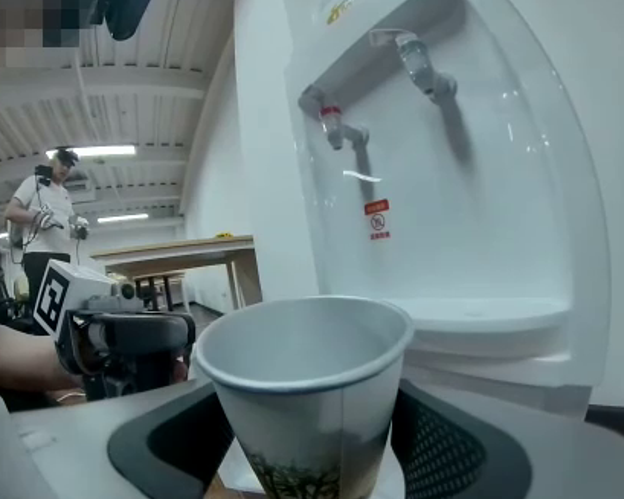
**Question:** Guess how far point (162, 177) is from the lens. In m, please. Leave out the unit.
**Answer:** 4.39

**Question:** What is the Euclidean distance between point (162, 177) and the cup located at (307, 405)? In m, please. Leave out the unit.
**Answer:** 5.62

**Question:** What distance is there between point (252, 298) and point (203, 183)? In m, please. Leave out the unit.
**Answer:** 1.95

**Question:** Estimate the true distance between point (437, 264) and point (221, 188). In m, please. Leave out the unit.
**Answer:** 2.33

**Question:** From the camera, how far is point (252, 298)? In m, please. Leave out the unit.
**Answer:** 1.89

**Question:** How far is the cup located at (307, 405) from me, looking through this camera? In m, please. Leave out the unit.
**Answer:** 0.05

